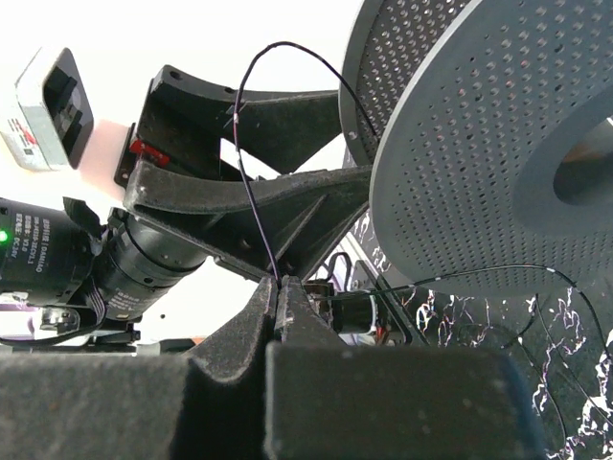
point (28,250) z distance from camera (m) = 0.212
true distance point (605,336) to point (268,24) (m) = 0.648
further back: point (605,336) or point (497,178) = point (605,336)
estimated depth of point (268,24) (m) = 0.695
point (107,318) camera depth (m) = 0.278
